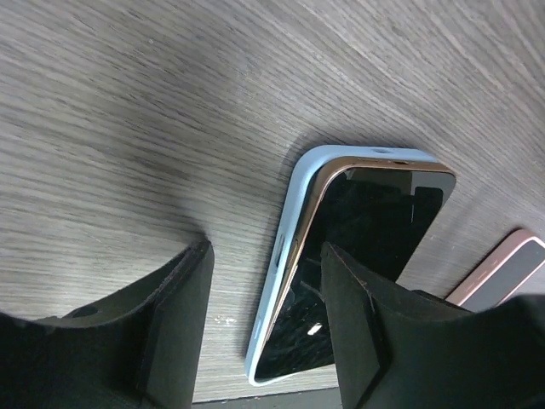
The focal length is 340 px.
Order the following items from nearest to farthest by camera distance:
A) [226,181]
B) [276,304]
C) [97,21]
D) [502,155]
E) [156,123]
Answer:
[97,21] → [156,123] → [226,181] → [276,304] → [502,155]

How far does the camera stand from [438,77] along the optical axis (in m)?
0.149

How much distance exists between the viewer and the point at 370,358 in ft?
0.256

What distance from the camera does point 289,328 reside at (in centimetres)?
18.7

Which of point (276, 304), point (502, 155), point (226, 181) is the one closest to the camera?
point (226, 181)

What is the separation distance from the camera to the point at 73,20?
0.088 meters

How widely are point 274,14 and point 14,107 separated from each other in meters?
0.083

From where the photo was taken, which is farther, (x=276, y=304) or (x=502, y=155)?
(x=502, y=155)

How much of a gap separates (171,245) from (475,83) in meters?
0.162

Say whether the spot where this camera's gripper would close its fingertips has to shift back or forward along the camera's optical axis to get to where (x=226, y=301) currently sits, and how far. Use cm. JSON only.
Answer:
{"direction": "forward", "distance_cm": 3.0}

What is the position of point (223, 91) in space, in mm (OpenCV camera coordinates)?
(-17, -40, 115)

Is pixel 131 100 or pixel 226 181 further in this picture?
pixel 226 181

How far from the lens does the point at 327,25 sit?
11.6cm

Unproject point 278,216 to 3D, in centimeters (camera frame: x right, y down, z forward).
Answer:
(0.2, 0.5, 15.8)

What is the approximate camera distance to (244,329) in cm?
20.1

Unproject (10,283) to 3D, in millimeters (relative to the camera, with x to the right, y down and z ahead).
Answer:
(-99, 29, 124)

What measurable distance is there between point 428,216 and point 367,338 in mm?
108

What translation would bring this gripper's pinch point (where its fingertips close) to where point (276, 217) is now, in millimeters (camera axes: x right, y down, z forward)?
(5, -13, 10)

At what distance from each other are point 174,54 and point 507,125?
0.186 metres

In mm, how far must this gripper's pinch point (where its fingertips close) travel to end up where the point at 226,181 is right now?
35

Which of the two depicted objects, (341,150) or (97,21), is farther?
(341,150)

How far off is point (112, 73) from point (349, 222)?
4.27 inches

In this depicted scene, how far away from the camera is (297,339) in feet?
0.649

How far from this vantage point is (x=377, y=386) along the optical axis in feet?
0.246

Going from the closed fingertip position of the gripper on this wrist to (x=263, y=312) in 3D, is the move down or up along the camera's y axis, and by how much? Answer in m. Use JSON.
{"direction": "down", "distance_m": 0.038}

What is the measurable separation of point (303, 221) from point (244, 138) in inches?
1.69

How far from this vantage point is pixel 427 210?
165mm
